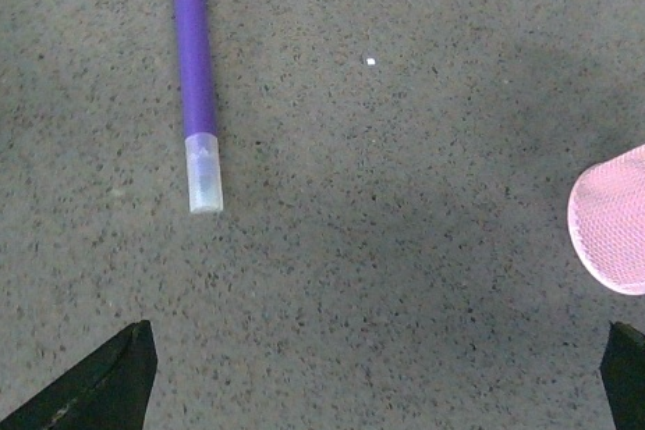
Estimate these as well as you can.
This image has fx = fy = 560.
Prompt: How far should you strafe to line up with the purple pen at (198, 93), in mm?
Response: left by 67 mm

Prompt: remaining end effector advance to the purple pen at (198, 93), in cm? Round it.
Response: 18 cm

